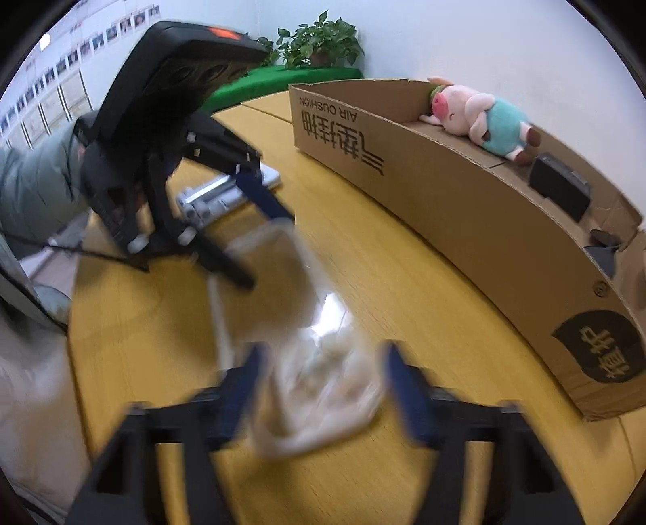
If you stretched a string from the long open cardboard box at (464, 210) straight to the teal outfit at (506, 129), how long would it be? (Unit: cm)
25.8 centimetres or so.

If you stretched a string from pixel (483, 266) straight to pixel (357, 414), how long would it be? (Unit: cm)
12.9 centimetres or so.

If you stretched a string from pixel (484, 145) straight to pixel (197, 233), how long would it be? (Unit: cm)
40.0 centimetres or so.

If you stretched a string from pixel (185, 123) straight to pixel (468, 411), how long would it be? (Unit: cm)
23.1 centimetres or so.

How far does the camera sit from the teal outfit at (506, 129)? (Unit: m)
It's roughly 0.232 metres from the lens.

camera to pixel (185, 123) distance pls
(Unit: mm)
About 136 millimetres from the camera.

